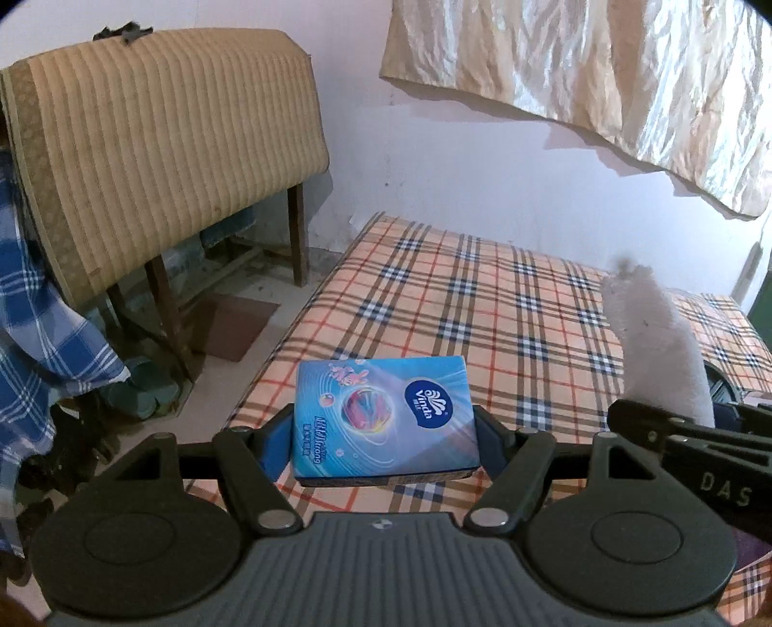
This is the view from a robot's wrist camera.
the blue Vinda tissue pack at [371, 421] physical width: 64 millimeters
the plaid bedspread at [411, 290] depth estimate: 489 millimeters
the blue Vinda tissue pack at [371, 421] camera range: 123 millimeters
